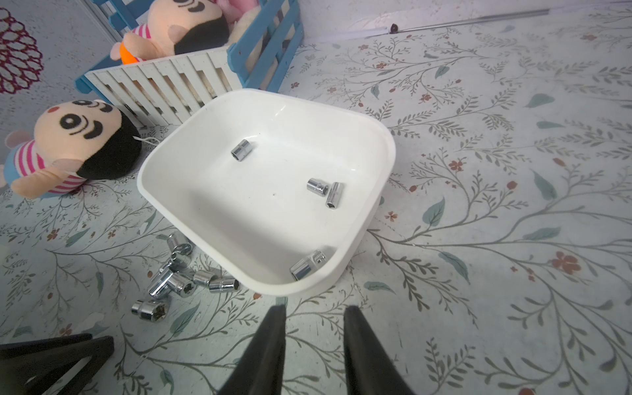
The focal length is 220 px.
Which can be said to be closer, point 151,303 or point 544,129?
point 151,303

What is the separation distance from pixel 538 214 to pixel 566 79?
0.640 feet

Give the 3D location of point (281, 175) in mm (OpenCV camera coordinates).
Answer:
(-38, -21, 274)

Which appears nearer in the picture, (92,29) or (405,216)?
(405,216)

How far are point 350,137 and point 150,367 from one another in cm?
26.7

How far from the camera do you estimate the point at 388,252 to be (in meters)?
0.20

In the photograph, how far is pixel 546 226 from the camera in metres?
0.18

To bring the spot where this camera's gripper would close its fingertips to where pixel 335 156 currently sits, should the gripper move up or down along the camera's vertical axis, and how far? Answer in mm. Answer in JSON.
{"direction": "up", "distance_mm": 91}

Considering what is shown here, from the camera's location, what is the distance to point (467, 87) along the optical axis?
0.956 ft

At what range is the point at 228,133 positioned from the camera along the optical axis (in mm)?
312

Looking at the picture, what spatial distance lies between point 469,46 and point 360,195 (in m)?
0.30

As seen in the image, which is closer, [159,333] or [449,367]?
[449,367]

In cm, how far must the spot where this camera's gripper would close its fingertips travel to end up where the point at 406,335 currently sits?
10.8

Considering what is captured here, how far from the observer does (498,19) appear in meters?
0.38

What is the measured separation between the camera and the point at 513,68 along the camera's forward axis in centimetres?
29.2

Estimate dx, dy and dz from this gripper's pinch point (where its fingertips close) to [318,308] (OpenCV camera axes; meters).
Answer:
(0.004, 0.040, 0.091)

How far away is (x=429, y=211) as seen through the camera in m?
0.21

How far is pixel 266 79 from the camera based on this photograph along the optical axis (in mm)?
359

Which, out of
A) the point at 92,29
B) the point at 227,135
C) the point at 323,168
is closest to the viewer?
the point at 323,168

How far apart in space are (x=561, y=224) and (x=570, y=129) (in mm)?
113

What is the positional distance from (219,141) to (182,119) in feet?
0.49

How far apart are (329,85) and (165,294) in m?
0.35

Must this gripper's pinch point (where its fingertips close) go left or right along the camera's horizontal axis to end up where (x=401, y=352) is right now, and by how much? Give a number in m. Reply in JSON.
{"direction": "right", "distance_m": 0.063}

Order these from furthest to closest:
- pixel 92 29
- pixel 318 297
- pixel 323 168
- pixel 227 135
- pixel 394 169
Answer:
pixel 92 29, pixel 227 135, pixel 323 168, pixel 394 169, pixel 318 297

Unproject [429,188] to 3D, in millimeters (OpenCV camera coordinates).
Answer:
(117, -5, 223)

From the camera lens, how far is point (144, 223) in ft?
0.95

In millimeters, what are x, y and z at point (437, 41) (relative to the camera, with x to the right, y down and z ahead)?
(208, -236, 367)
